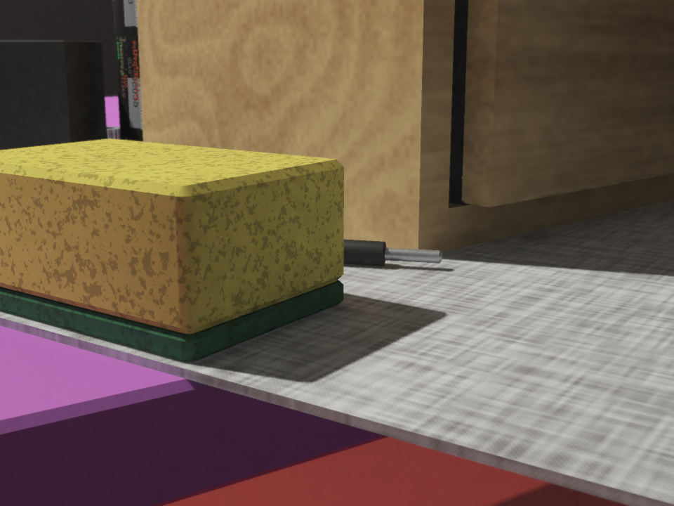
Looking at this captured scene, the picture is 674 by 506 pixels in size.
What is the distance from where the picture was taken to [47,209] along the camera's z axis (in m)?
0.21

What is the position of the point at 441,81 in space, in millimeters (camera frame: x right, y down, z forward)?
(33, -55, 283)

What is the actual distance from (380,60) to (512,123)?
0.05m

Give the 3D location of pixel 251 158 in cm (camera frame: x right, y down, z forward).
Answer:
(-2.2, -2.5, 23.1)

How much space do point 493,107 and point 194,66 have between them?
0.466 ft

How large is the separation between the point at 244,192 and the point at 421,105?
99 mm

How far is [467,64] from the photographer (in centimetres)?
29.0

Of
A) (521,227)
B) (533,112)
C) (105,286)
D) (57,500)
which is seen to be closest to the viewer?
(57,500)

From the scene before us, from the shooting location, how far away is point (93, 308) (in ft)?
0.69

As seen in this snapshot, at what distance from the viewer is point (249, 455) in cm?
20.1

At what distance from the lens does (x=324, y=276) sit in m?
0.23

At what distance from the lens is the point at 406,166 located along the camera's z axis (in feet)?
0.94

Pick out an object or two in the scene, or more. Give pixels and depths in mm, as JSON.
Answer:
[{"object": "box", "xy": [51, 93], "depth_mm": 440}, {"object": "plug", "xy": [383, 254], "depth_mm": 276}]

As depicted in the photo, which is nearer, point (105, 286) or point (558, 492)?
point (105, 286)

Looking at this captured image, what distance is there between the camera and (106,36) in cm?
202.2

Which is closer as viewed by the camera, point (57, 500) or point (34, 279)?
point (57, 500)

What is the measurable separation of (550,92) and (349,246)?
9.1 centimetres

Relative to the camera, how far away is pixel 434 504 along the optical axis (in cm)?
185.6
